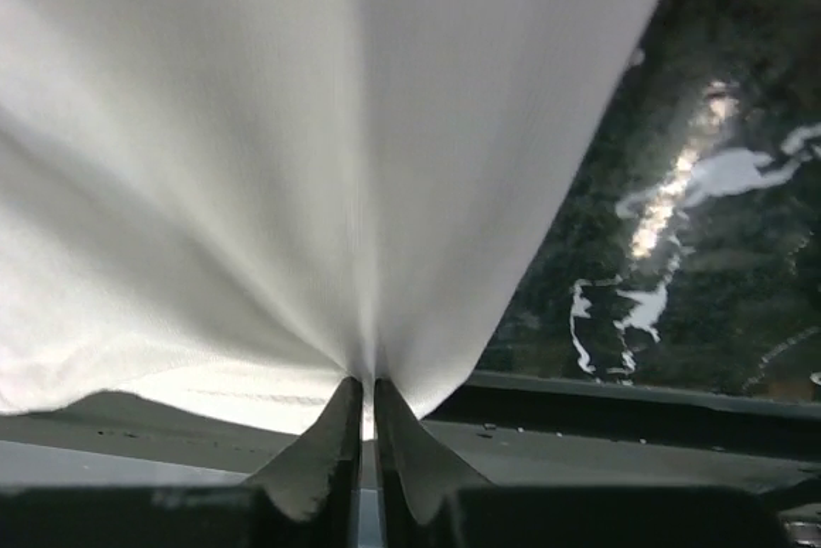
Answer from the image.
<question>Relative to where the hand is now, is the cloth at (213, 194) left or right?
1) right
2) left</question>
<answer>2</answer>
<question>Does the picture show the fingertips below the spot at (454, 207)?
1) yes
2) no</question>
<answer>1</answer>
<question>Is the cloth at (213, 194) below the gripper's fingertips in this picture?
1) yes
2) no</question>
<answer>2</answer>
